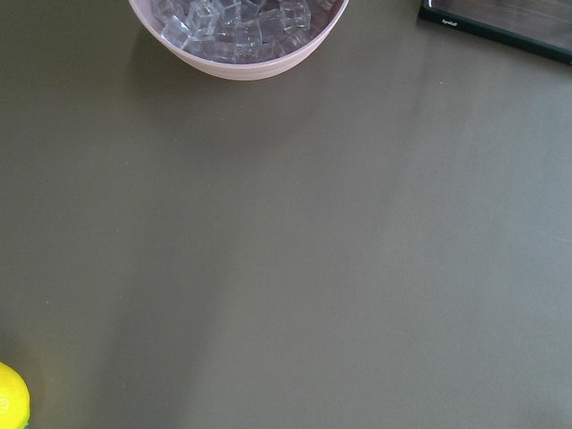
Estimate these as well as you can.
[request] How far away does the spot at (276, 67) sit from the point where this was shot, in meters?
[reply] 0.35m
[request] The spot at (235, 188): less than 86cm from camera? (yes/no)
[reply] yes
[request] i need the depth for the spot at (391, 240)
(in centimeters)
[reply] 41cm
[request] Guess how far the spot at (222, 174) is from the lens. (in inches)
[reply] 16in
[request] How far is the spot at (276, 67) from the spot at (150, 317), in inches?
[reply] 10in
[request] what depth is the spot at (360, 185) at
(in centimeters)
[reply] 42cm
